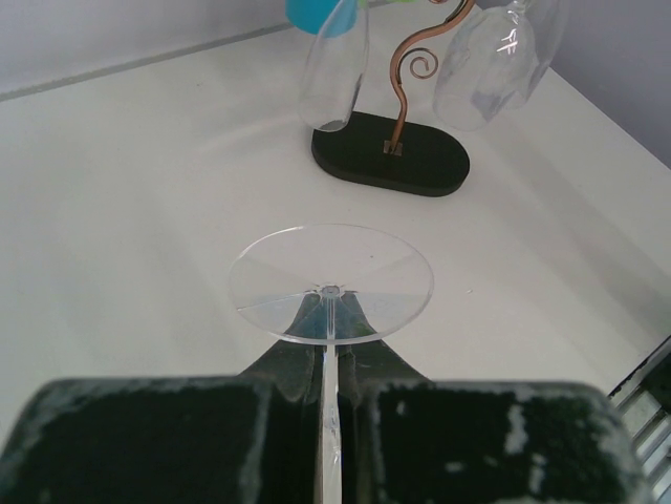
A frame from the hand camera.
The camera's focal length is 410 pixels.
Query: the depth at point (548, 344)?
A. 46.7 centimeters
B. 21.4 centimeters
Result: A.
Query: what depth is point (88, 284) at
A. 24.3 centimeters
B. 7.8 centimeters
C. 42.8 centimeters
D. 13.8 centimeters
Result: C.
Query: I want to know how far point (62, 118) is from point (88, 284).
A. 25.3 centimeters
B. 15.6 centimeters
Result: A.
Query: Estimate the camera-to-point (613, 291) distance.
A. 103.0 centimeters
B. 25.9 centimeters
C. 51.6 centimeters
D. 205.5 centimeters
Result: C.
